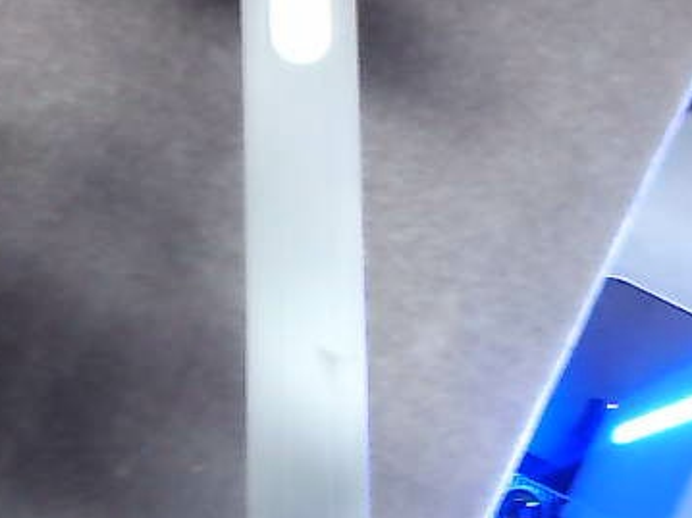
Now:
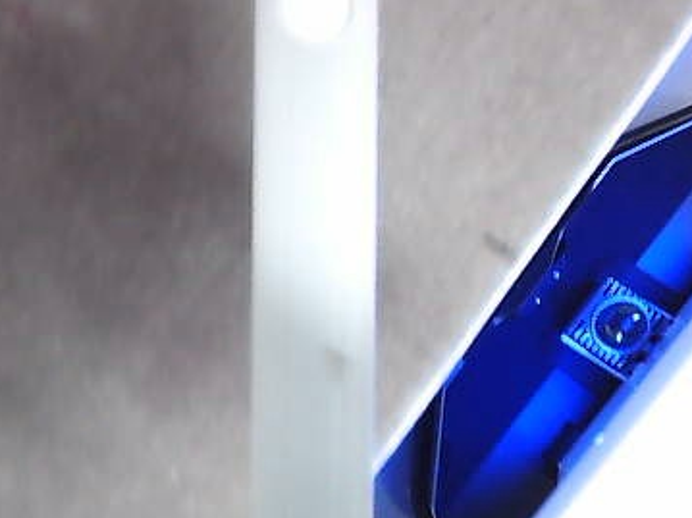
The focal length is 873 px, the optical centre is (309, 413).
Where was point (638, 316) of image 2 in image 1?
[533, 502]
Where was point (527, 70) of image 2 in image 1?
[390, 480]
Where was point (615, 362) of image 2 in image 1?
out of view
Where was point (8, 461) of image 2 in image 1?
out of view
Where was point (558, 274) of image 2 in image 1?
hidden
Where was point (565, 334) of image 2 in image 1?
out of view
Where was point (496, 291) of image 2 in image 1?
out of view
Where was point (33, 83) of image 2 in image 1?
out of view
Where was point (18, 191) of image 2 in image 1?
out of view
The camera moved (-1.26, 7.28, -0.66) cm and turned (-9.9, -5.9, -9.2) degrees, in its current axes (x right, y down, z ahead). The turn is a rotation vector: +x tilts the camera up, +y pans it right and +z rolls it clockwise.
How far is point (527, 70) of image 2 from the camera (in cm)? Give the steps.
Same point in image 1: (390, 480)
Lens distortion: small
Without the rotation = (390, 480) rotated by (9.9, 5.9, 9.2) degrees = (482, 349)
Shift in y = 349 - 70 = 279 px
Pixels from centre = 349 - 413 = -64 px
Depth = (focal length · move down - pixels from centre · move ahead) / shift = (873 · 7.28 - (-64) · (-0.66)) / 279 = (6355.44 - 42.24) / 279 = 6313.2 / 279 = 22.6 cm
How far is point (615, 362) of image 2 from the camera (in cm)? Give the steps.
Same point in image 1: out of view, so can't triangulate
Depth ≈ 82.9 cm
